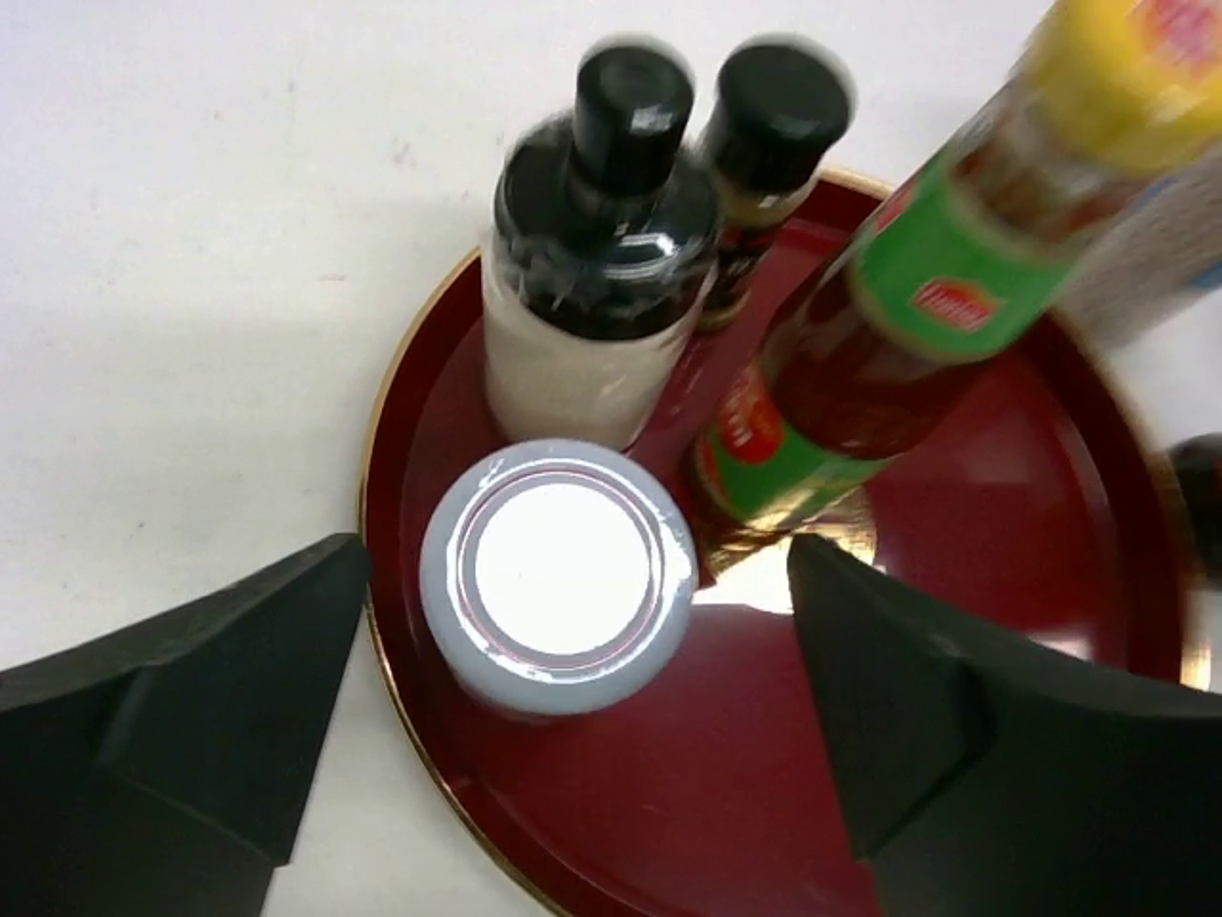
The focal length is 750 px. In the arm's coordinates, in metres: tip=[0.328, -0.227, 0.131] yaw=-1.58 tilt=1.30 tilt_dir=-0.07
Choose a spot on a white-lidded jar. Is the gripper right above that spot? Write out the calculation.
White-lidded jar: pixel (558, 554)
Where the gripper would land: (561, 573)
Error right in the image: about -0.001 m
Error up in the image: about 0.004 m
Image right, in the arm's axes = (cos(yaw), sin(yaw)) = (cos(-1.58), sin(-1.58)) = (-0.009, -1.000)
Image up, in the arm's axes = (-sin(yaw), cos(yaw)) = (1.000, -0.009)
Move = error right * image right + error up * image up = -0.001 * (-0.009, -1.000) + 0.004 * (1.000, -0.009) = (0.004, 0.001) m
Goal = tip + move = (0.328, -0.227) + (0.004, 0.001) = (0.332, -0.226) m
Length of the move = sqrt(0.004^2 + 0.001^2) = 0.004 m
Lined up (within 0.02 m)? 0.004 < 0.02, so yes
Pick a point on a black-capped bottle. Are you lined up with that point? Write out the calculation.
Black-capped bottle: pixel (604, 230)
Where the gripper would land: (561, 573)
Error right in the image: about 0.005 m
Error up in the image: about 0.077 m
Image right, in the arm's axes = (cos(yaw), sin(yaw)) = (cos(-1.58), sin(-1.58)) = (-0.009, -1.000)
Image up, in the arm's axes = (-sin(yaw), cos(yaw)) = (1.000, -0.009)
Move = error right * image right + error up * image up = 0.005 * (-0.009, -1.000) + 0.077 * (1.000, -0.009) = (0.077, -0.006) m
Goal = tip + move = (0.328, -0.227) + (0.077, -0.006) = (0.405, -0.233) m
Length of the move = sqrt(0.077^2 + (-0.006)^2) = 0.077 m
Lined up (within 0.02 m)? 0.077 >= 0.02, so no
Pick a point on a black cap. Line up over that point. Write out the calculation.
Black cap: pixel (634, 90)
Where the gripper would land: (561, 573)
Error right in the image: about 0.006 m
Error up in the image: about 0.087 m
Image right, in the arm's axes = (cos(yaw), sin(yaw)) = (cos(-1.58), sin(-1.58)) = (-0.009, -1.000)
Image up, in the arm's axes = (-sin(yaw), cos(yaw)) = (1.000, -0.009)
Move = error right * image right + error up * image up = 0.006 * (-0.009, -1.000) + 0.087 * (1.000, -0.009) = (0.087, -0.007) m
Goal = tip + move = (0.328, -0.227) + (0.087, -0.007) = (0.415, -0.234) m
Length of the move = sqrt(0.087^2 + (-0.007)^2) = 0.087 m
Lined up before the move (within 0.02 m)? 0.087 >= 0.02, so no
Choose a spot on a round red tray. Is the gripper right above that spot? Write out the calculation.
Round red tray: pixel (680, 801)
Where the gripper would land: (561, 573)
Error right in the image: about 0.052 m
Error up in the image: about -0.048 m
Image right, in the arm's axes = (cos(yaw), sin(yaw)) = (cos(-1.58), sin(-1.58)) = (-0.009, -1.000)
Image up, in the arm's axes = (-sin(yaw), cos(yaw)) = (1.000, -0.009)
Move = error right * image right + error up * image up = 0.052 * (-0.009, -1.000) + (-0.048) * (1.000, -0.009) = (-0.048, -0.052) m
Goal = tip + move = (0.328, -0.227) + (-0.048, -0.052) = (0.280, -0.279) m
Length of the move = sqrt((-0.048)^2 + (-0.052)^2) = 0.071 m
Lined up (within 0.02 m)? 0.071 >= 0.02, so no
